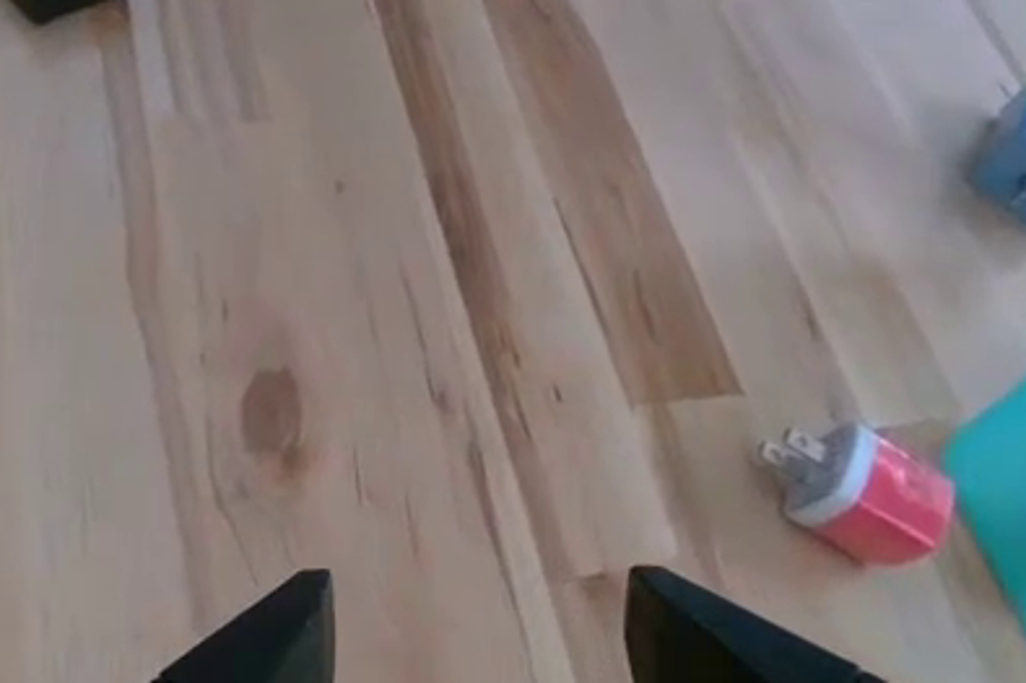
Would the pink plug at [871, 497] survive a crop that discards the left half of the image?
=> yes
If the photo were rotated 360 degrees, which side would the pink plug at [871, 497] end up on, right or left?
=> right
